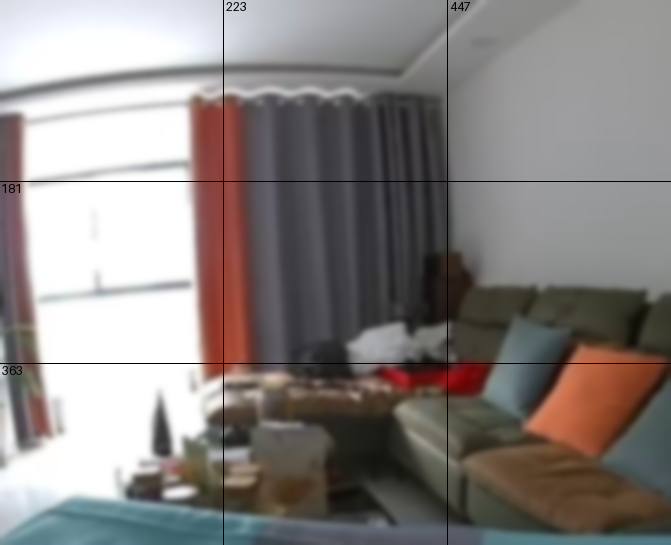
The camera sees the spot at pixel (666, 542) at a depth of 0.34m.
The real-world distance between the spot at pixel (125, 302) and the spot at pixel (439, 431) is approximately 2.55m.
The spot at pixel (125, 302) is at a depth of 3.68m.
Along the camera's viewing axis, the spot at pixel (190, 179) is 3.61m out.
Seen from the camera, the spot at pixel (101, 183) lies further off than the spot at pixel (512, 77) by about 0.70m.
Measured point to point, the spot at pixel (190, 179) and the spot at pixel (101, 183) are 0.65m apart.
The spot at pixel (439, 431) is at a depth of 1.89m.
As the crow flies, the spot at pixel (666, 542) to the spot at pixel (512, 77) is 3.03m.
